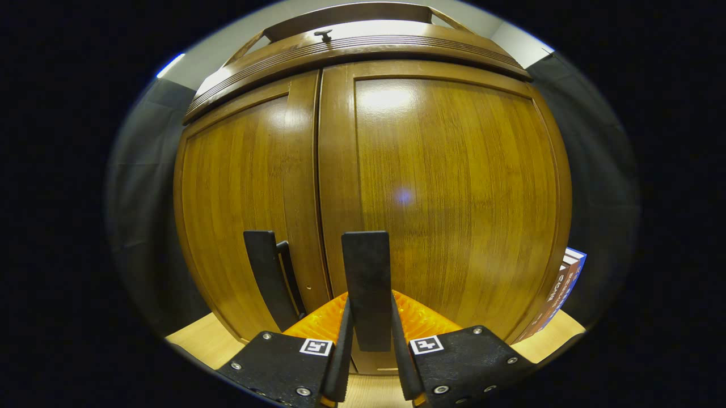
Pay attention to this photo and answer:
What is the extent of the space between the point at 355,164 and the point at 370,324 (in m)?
0.143

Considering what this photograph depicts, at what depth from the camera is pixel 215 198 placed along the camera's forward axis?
0.155 m

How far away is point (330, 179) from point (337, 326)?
0.116 metres

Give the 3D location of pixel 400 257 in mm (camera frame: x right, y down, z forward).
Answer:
(30, 46, 142)

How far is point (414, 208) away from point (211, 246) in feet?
0.788

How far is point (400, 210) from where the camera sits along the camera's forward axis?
0.138 m

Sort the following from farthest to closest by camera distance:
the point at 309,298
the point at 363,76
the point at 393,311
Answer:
the point at 309,298 → the point at 363,76 → the point at 393,311

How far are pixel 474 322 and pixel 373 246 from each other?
0.585ft

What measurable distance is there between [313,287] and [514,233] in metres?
0.197

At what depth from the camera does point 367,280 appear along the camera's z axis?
0.382ft

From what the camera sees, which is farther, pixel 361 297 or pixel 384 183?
pixel 384 183

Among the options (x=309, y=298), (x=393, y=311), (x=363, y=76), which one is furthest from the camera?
(x=309, y=298)

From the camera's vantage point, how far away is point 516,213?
0.126 metres

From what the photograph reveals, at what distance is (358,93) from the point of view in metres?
0.129

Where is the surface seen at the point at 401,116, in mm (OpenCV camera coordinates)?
(30, -84, 128)

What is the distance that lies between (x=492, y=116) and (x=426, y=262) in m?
0.164

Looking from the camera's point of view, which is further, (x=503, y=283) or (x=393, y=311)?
(x=503, y=283)

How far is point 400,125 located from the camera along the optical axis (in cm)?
12.9

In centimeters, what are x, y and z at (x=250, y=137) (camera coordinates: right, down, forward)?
(-11.4, -8.1, 14.3)

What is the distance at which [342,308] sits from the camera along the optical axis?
0.109m

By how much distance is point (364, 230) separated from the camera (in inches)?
5.56

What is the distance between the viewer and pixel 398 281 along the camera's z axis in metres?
0.145

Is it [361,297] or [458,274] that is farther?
[458,274]
